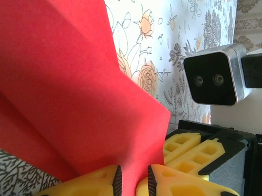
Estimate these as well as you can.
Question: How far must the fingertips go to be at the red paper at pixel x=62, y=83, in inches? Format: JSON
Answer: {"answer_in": 2.2}

